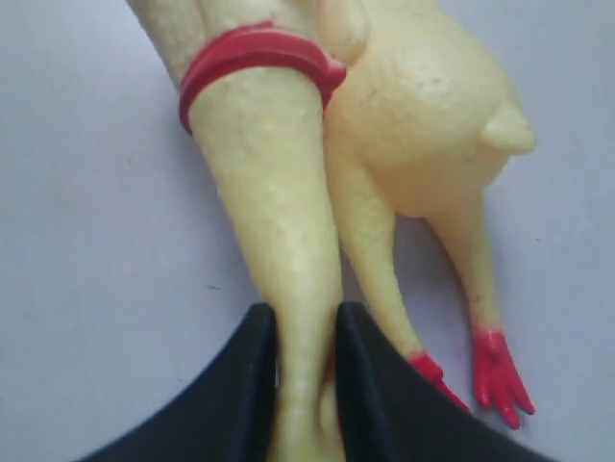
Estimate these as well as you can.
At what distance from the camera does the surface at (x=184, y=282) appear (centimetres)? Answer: 23.7 centimetres
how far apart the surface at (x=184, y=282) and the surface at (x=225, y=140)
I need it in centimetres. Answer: 12.0 centimetres
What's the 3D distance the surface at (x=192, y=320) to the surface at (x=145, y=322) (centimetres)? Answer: 2.2 centimetres
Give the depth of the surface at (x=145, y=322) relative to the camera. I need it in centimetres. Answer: 23.2 centimetres
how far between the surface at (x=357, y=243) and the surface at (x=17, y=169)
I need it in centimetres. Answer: 17.9 centimetres
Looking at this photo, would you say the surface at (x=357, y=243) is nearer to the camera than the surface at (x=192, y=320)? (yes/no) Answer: Yes
